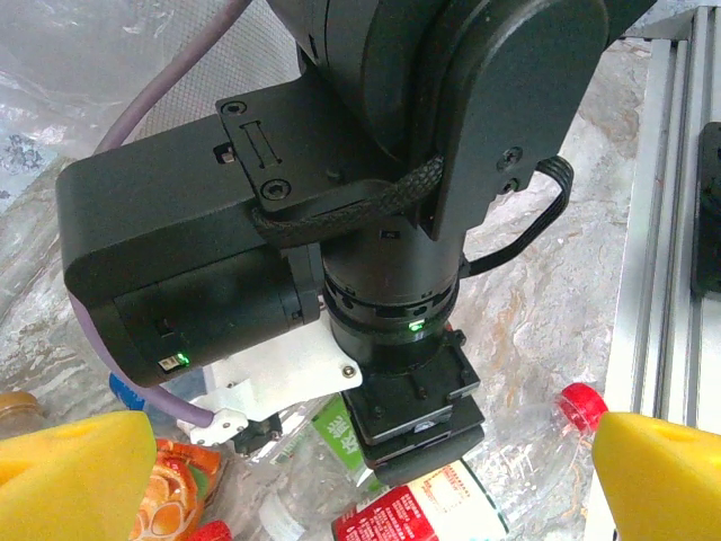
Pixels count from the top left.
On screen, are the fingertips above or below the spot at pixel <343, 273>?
In the photo, the fingertips are below the spot at pixel <343, 273>.

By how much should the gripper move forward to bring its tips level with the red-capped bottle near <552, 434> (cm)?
Approximately 17.2 centimetres.

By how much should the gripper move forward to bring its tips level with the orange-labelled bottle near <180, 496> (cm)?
Approximately 13.0 centimetres.

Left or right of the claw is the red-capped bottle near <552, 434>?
right

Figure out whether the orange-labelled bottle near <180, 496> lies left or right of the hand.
Looks like left.

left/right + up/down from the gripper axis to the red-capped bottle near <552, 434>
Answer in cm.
To line the gripper up with the red-capped bottle near <552, 434> in its own frame, it should move 13.3 centimetres to the right and 17.5 centimetres down.

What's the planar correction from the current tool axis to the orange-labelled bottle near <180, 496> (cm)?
The gripper should go 12.7 centimetres to the left and 19.1 centimetres down.

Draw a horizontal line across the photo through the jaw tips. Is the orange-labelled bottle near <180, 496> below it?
Yes.

